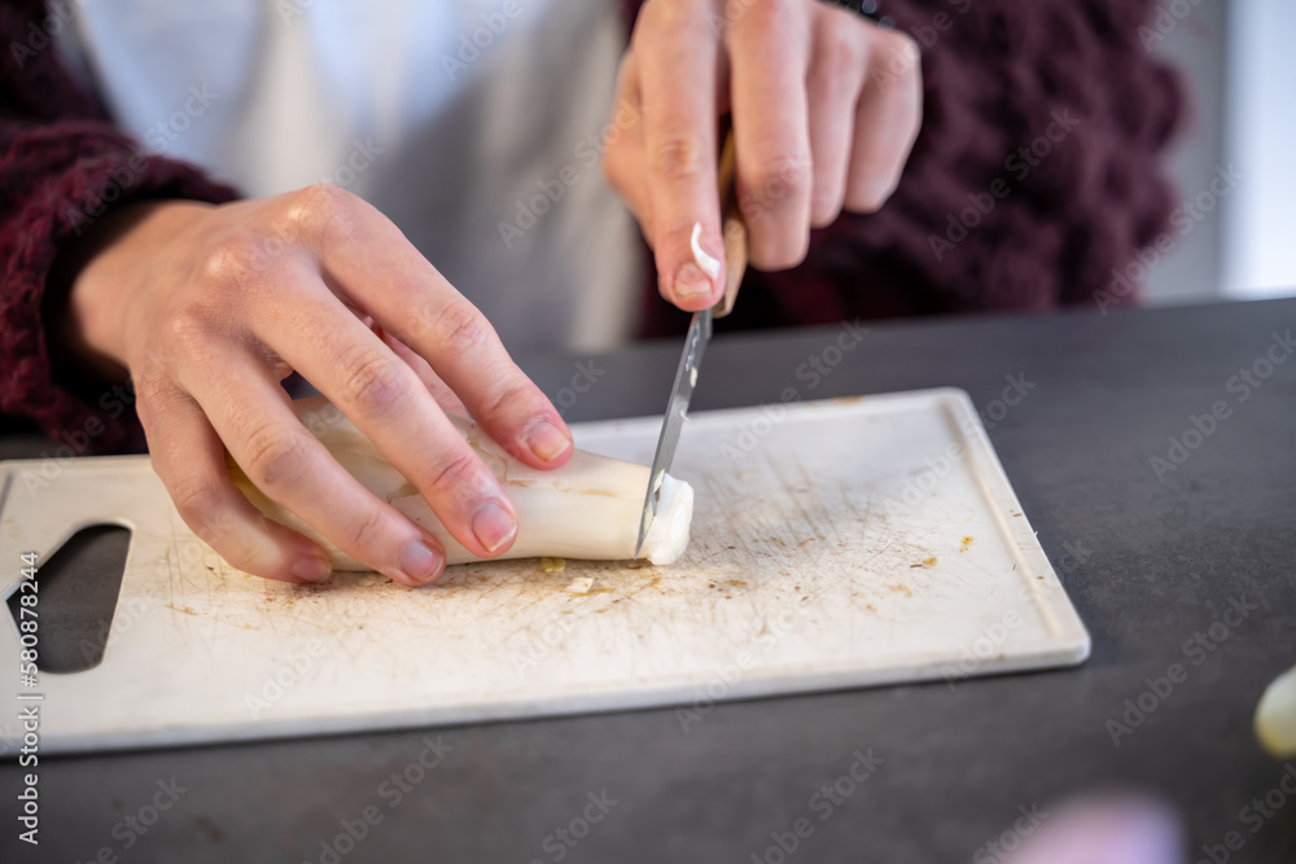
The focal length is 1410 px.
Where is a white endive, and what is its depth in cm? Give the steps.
Location: (537, 498)
Edges: (233, 466), (688, 525)
Apparent size = sqrt((688 - 233)^2 + (525 - 466)^2) = 459 px
True size ≈ 14.8 cm
Depth = focal length * true size / apparent size = 1410 * 14.8 / 459 = 45.5 cm
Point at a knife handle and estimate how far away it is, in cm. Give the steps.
Location: (730, 228)
Edges: (730, 128), (731, 311)
Apparent size = sqrt((731 - 730)^2 + (311 - 128)^2) = 183 px
True size ≈ 6.7 cm
Depth = focal length * true size / apparent size = 1410 * 6.7 / 183 = 51.6 cm
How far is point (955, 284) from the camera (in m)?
0.699
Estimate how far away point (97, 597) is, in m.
0.461
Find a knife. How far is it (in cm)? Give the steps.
Location: (697, 337)
Edges: (635, 555), (732, 135)
Apparent size = sqrt((732 - 635)^2 + (555 - 135)^2) = 431 px
True size ≈ 14.6 cm
Depth = focal length * true size / apparent size = 1410 * 14.6 / 431 = 47.8 cm
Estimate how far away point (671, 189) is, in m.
0.489
